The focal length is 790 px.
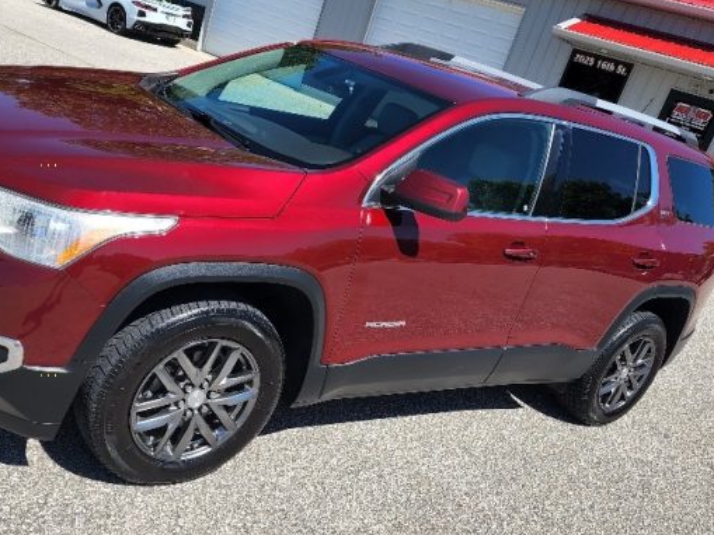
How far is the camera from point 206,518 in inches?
120

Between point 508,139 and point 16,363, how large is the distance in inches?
94.4

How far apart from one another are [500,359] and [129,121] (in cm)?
218

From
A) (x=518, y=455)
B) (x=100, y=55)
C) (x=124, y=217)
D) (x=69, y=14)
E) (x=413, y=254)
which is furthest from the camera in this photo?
(x=69, y=14)

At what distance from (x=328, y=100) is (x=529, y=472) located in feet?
7.29

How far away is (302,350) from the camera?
3.27 m

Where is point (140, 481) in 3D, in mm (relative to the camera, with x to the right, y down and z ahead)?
(-854, 845, 3049)

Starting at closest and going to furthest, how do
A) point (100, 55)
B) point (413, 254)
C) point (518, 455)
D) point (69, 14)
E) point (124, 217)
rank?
point (124, 217) < point (413, 254) < point (518, 455) < point (100, 55) < point (69, 14)

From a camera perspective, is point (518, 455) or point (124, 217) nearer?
point (124, 217)

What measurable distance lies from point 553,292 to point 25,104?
266 centimetres

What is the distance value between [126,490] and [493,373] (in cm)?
199

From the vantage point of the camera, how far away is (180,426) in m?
3.07

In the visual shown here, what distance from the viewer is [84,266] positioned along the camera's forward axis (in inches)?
101

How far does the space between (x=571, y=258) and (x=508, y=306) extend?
0.45 m

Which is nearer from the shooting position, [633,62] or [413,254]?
[413,254]

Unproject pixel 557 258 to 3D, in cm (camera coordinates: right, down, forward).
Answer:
(101, -4, 402)

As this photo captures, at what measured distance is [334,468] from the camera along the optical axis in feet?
12.1

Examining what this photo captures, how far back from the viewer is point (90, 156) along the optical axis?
277cm

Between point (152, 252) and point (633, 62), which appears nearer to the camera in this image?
point (152, 252)

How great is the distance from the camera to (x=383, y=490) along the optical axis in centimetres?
365

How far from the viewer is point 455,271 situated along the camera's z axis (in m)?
3.57

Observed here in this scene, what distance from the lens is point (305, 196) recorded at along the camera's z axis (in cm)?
305

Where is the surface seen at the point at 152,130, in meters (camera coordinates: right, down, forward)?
(-0.83, -0.55, 3.19)
